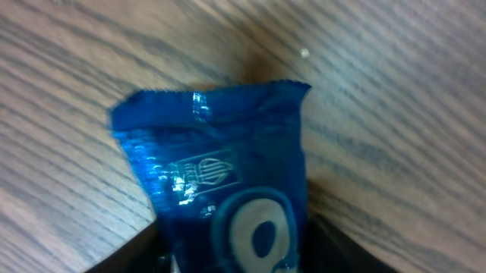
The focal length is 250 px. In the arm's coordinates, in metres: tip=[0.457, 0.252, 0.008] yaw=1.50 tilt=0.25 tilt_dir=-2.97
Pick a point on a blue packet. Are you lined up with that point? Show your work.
Blue packet: pixel (220, 189)
Going straight down, the gripper lands at: (240, 225)
Offset right in the picture ≈ -0.005 m
Offset up in the picture ≈ 0.023 m
Picture right, in the arm's axes = (cos(yaw), sin(yaw)) = (cos(1.50), sin(1.50)) = (0.071, 0.997)
Picture up, in the arm's axes = (-sin(yaw), cos(yaw)) = (-0.997, 0.071)
Move = offset right × picture right + offset up × picture up = -0.005 × (0.071, 0.997) + 0.023 × (-0.997, 0.071) = (-0.023, -0.003) m
Target = tip + move = (0.457, 0.252) + (-0.023, -0.003) = (0.434, 0.249) m
Distance to move = √((-0.023)² + (-0.003)²) = 0.023 m
Lined up (within 0.02 m)? 0.023 ≥ 0.02, so no
